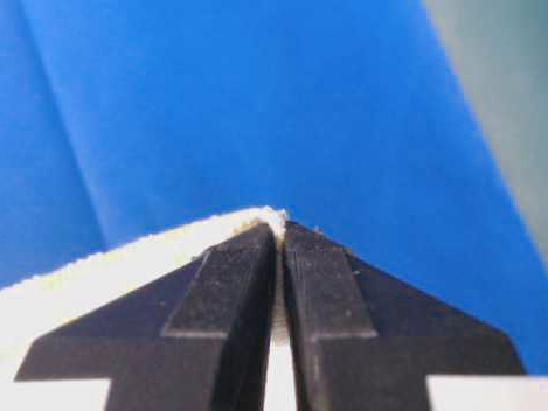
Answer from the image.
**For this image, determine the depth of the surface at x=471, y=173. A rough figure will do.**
~12 inches

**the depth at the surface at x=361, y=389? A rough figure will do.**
~3 inches

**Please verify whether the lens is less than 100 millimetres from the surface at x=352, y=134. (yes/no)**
no

